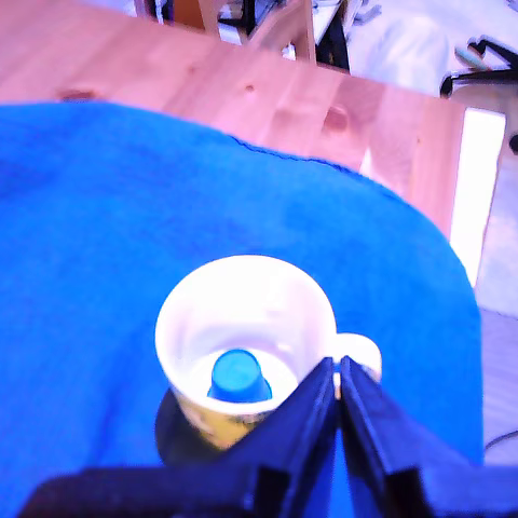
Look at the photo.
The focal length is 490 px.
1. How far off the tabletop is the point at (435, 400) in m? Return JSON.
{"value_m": 0.016}
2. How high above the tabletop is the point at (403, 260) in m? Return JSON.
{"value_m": 0.019}
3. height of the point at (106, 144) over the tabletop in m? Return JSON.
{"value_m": 0.029}
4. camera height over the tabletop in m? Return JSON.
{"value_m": 0.275}
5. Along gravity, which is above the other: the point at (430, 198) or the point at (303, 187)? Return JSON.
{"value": "point at (303, 187)"}
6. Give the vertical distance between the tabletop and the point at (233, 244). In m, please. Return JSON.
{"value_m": 0.017}
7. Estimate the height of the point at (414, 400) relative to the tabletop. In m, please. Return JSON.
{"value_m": 0.016}
